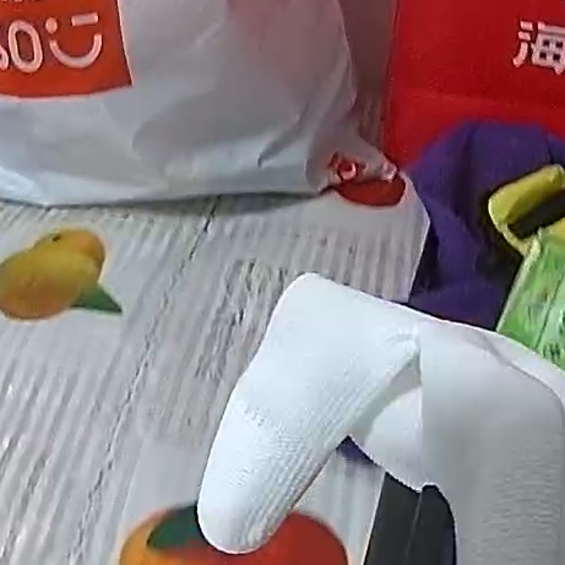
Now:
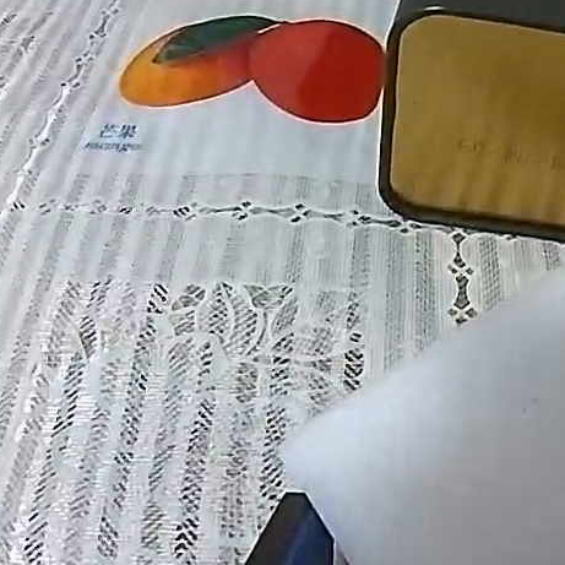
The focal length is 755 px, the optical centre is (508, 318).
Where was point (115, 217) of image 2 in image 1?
out of view
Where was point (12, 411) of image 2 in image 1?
out of view
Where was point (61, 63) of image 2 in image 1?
[66, 521]
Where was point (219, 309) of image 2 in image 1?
out of view
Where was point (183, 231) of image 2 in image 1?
out of view
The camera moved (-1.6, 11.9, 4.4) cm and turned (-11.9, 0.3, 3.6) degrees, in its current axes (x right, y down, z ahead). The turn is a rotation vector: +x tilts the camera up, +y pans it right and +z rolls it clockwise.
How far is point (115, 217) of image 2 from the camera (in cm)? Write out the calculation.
In image 1: out of view, so can't triangulate
Estimated depth: about 17.2 cm
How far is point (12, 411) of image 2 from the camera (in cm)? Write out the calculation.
In image 1: out of view, so can't triangulate
Estimated depth: about 13.7 cm
